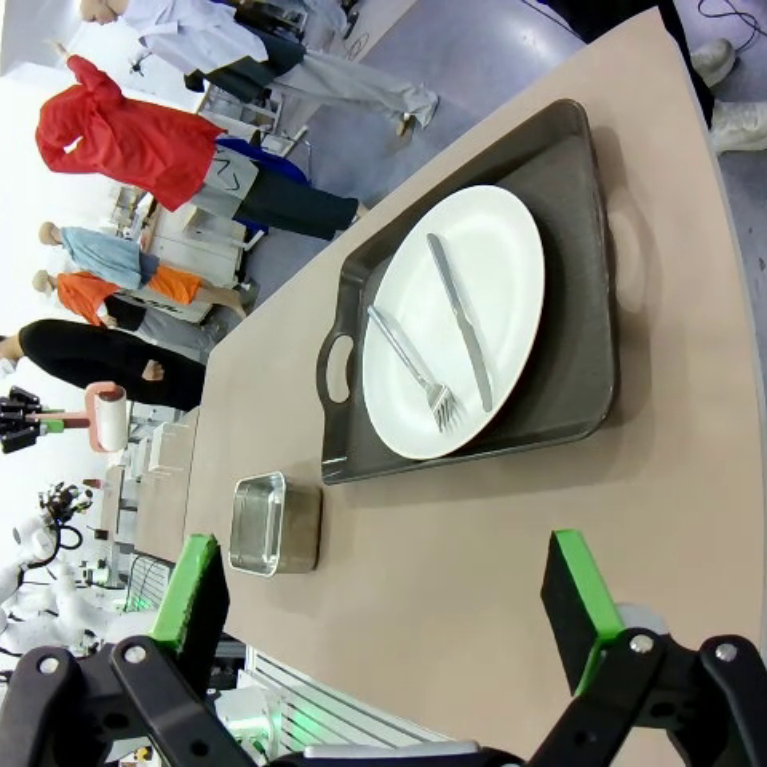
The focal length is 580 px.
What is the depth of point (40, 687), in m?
0.078
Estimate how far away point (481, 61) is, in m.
2.275
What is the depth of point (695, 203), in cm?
34.2
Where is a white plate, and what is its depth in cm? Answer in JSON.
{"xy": [486, 230], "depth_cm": 50.4}
